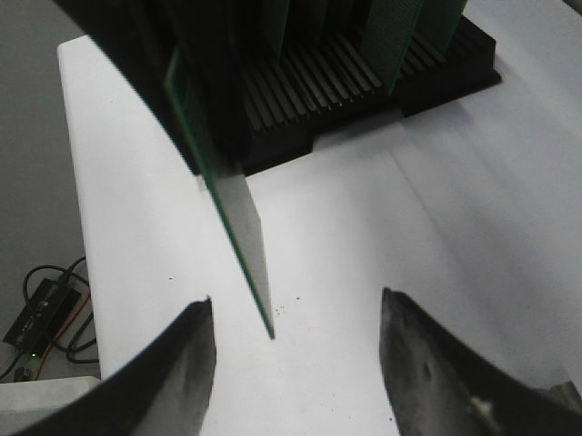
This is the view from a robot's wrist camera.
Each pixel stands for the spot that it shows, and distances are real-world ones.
Operator: Distance of pixel [383, 110] relative to pixel [578, 344]? Answer in a sentence.
Robot: The vector from pixel [578, 344] to pixel [383, 110] has a length of 21.7 centimeters.
Operator: depth of pixel [224, 23]
Answer in a sentence.
Robot: The distance from the camera to pixel [224, 23] is 10.8 centimeters.
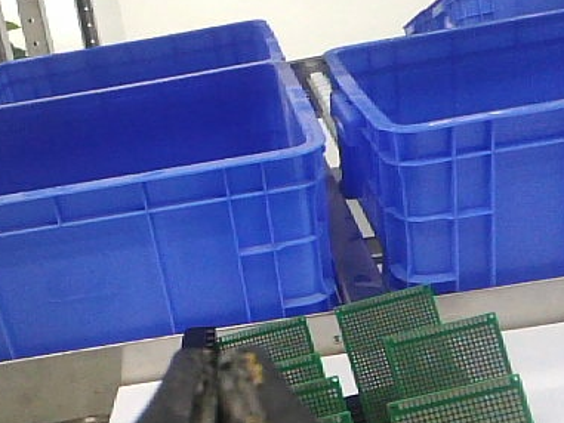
Operator: Distance of pixel [505, 163] relative to pixel [48, 311]? Answer in a sentence.
Robot: The vector from pixel [48, 311] to pixel [505, 163] has a length of 37.8 centimeters.
Operator: depth of pixel [498, 272]
Answer in a sentence.
Robot: The distance from the camera to pixel [498, 272] is 61.0 centimeters.
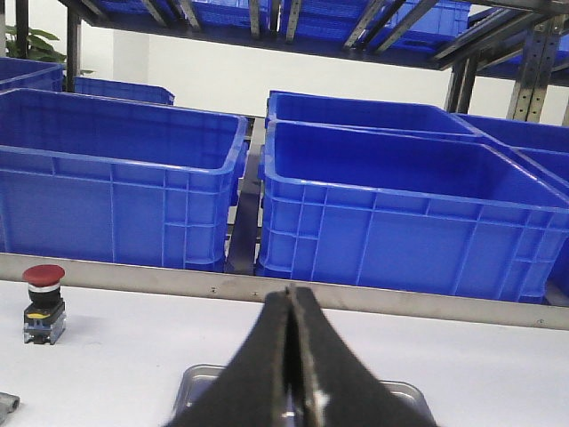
Operator: Distance of pixel [509, 211] relative to pixel [408, 115]? Answer in a sentence.
Robot: The vector from pixel [408, 115] to pixel [509, 211] has a length of 60.9 centimeters.
Operator: depth of pixel [414, 275]
Answer in a sentence.
Robot: The distance from the camera to pixel [414, 275] is 60.0 centimeters.
